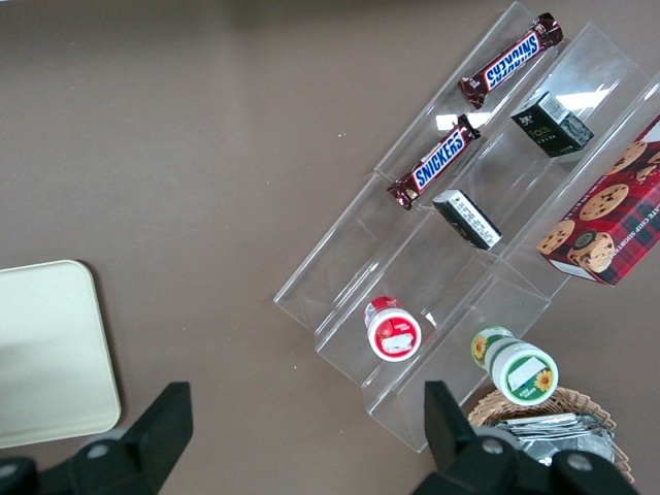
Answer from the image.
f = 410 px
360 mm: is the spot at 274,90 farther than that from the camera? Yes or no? yes
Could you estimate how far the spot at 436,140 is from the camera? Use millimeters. 571 mm
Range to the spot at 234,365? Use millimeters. 595 mm
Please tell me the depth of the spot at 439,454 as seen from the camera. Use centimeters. 12.2 cm
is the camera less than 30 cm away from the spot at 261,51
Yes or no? no
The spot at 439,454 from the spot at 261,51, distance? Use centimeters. 56.0 cm
